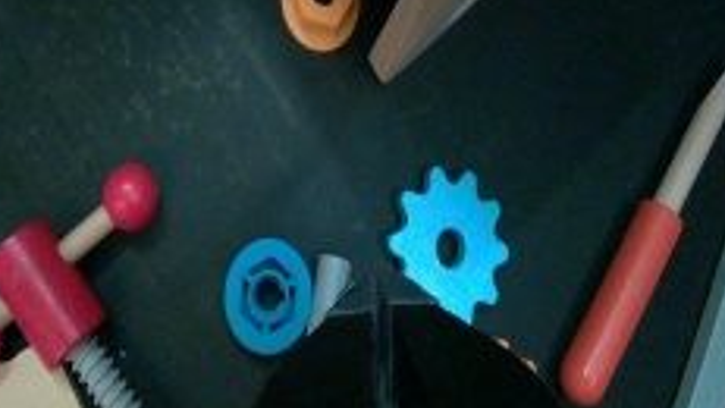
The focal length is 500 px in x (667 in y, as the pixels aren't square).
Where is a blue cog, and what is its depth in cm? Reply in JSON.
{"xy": [459, 280], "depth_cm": 21.0}
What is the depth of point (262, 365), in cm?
20.0
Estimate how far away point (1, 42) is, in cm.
19.0
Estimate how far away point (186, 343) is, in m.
0.195
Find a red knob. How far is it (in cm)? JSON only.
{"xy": [130, 193], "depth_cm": 18.1}
